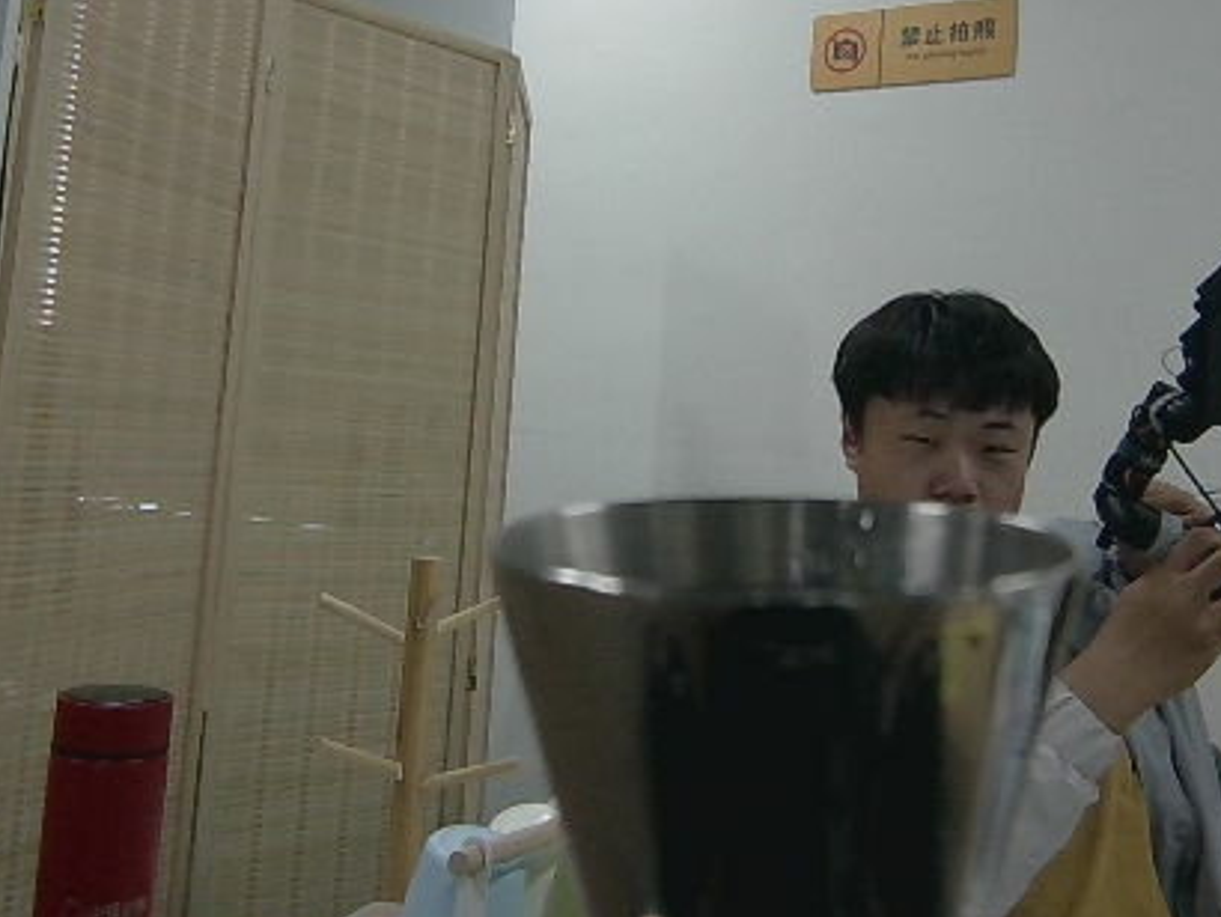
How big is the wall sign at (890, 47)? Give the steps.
Real size ~ 38.1 cm
Edge pixels: (814, 55), (1016, 35)
Size in the image = sqrt((1016 - 814)**2 + (55 - 35)**2) = 203 px
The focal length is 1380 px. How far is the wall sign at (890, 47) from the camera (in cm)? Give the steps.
Depth = focal length * real size / size in the image = 1380 * 38.1 / 203 = 259.0 cm
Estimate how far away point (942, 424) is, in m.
1.201
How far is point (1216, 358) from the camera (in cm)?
100.2
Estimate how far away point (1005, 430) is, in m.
1.202
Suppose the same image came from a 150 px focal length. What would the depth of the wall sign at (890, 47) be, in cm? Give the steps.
Depth = focal length * real size / size in the image = 150 * 38.1 / 203 = 28.2 cm
